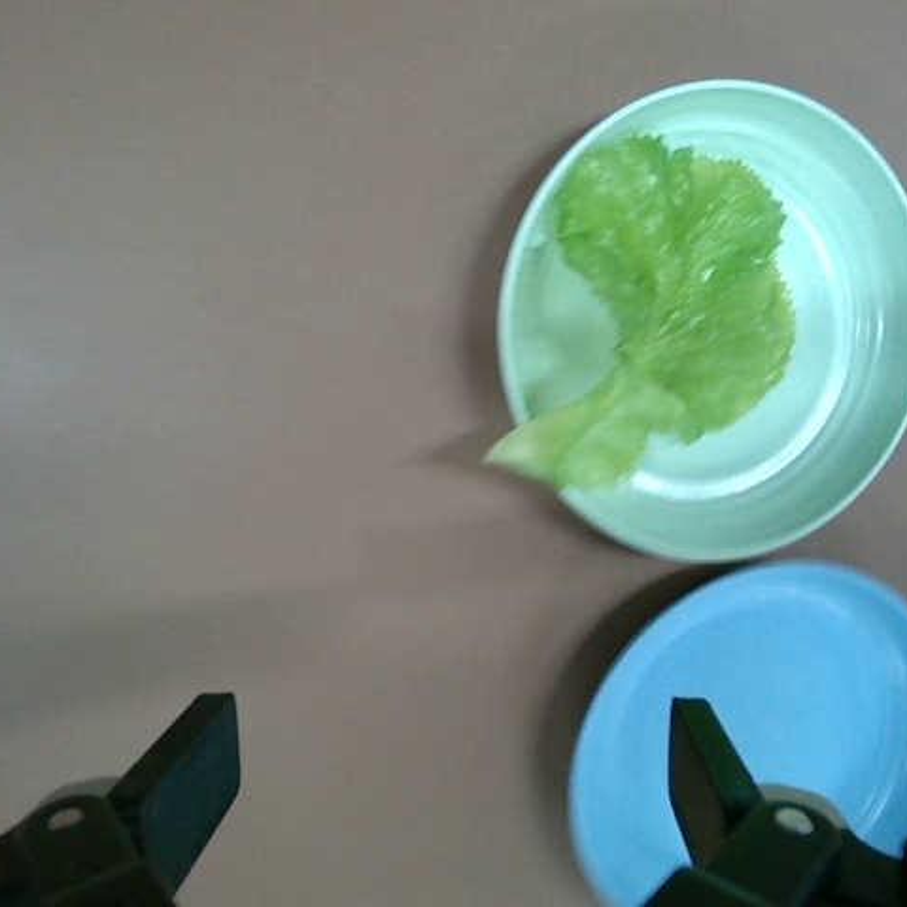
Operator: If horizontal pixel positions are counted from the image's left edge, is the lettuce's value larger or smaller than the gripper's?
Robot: larger
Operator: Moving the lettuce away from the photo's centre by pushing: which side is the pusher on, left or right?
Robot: left
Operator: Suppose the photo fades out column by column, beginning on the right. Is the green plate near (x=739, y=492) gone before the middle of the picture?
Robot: yes
